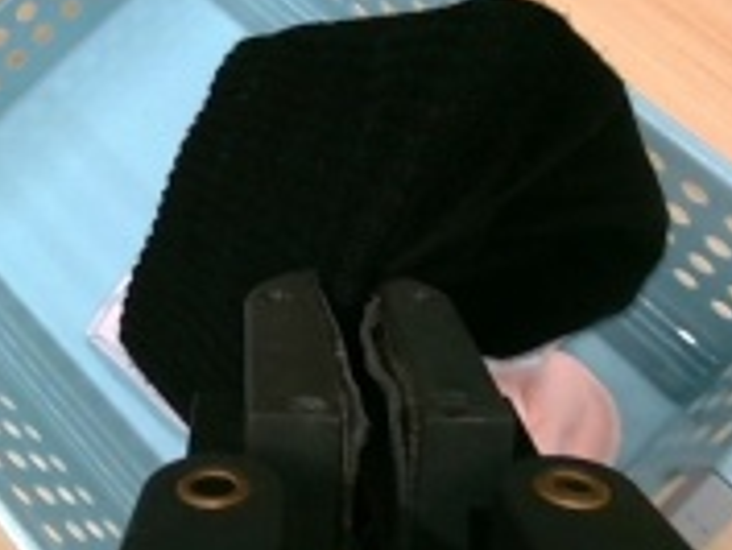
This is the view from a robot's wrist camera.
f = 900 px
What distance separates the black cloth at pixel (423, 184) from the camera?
11.0 cm.
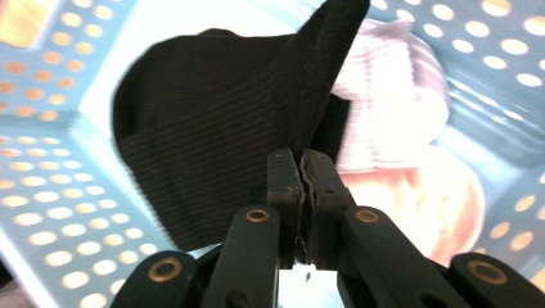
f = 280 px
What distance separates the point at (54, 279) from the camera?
14.2 cm.
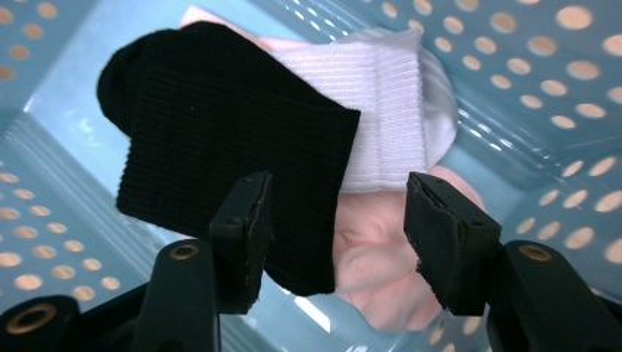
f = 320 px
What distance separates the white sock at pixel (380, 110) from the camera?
14.1 cm.
